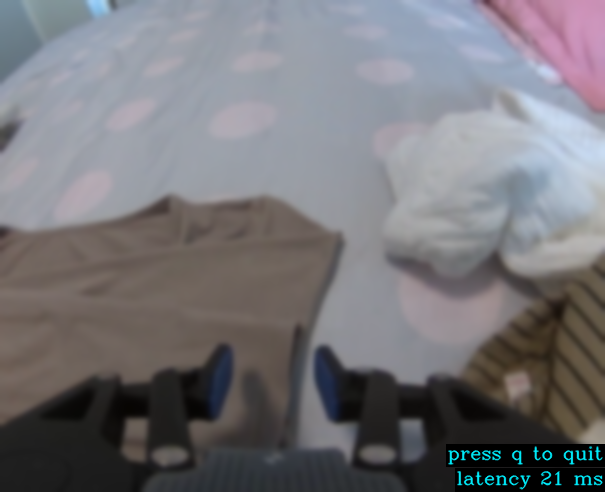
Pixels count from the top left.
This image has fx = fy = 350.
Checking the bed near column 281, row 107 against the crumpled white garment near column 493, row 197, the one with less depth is the crumpled white garment.
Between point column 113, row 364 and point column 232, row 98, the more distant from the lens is point column 232, row 98.
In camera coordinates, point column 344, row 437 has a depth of 6.7 in.
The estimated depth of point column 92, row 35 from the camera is 32.1 in.
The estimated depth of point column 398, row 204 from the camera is 8.8 in.
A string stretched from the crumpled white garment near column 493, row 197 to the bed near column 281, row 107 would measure 10.0 in.
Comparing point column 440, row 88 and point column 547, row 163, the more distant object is point column 440, row 88.
